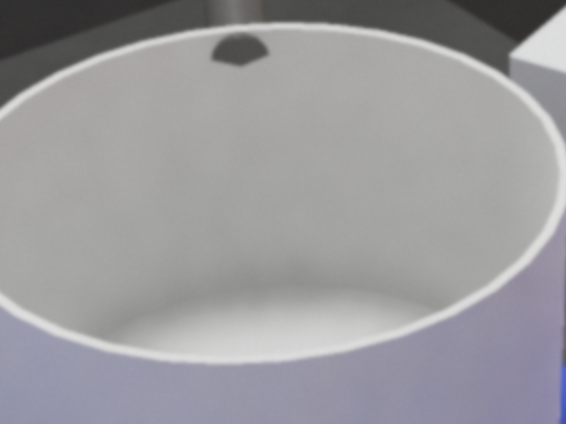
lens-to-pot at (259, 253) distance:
84.4 centimeters
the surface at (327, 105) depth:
80.7 centimeters
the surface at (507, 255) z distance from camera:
78.4 centimeters
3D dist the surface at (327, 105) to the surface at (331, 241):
5.9 centimeters
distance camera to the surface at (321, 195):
82.8 centimeters
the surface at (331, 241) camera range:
83.8 centimeters
